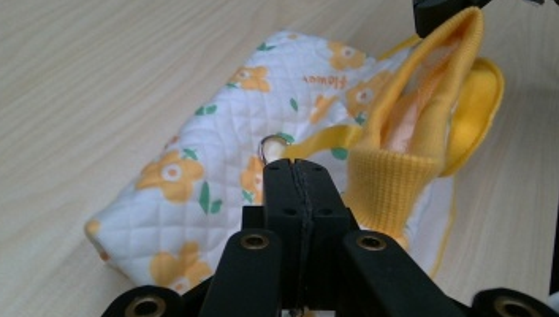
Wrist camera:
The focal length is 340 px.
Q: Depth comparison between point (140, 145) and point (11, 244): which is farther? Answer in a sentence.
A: Of the two, point (140, 145) and point (11, 244), the farther is point (140, 145).
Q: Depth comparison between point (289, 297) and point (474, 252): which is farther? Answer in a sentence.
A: Of the two, point (289, 297) and point (474, 252), the farther is point (474, 252).
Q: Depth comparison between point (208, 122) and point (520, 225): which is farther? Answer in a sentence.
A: Of the two, point (208, 122) and point (520, 225), the farther is point (520, 225).
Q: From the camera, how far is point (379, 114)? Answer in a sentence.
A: As far as I can tell, point (379, 114) is 12.2 centimetres from the camera.
